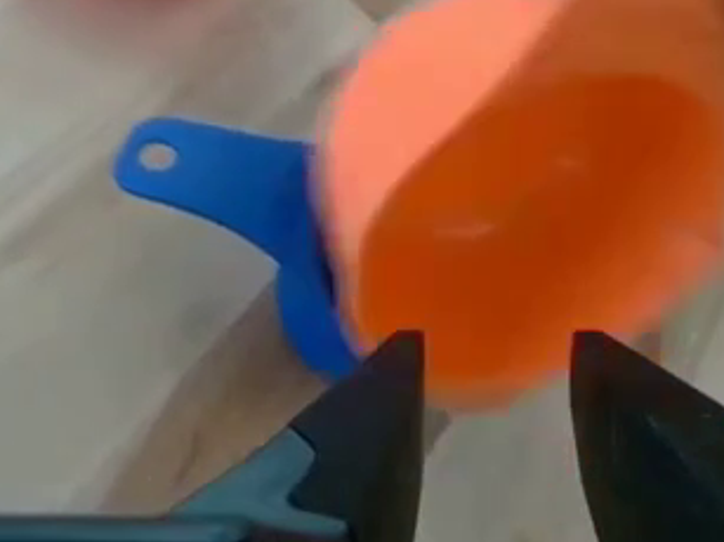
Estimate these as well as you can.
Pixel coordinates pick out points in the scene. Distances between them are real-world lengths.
The straight-line distance between the spot at pixel x=713, y=78 and the spot at pixel x=178, y=83 is 219mm.
The spot at pixel x=178, y=83 has a depth from the camera of 296mm.
Looking through the camera, the spot at pixel x=135, y=361 is about 260mm away.
Of the spot at pixel x=298, y=281 and the spot at pixel x=635, y=371, the one nearer the lens is the spot at pixel x=635, y=371.
Depth comparison of the spot at pixel x=713, y=78 and the spot at pixel x=27, y=272: the farther is the spot at pixel x=27, y=272.
The spot at pixel x=116, y=27 appears at a camera distance of 293mm.
The actual distance between the spot at pixel x=298, y=281 and the spot at pixel x=27, y=272 is close to 89mm.
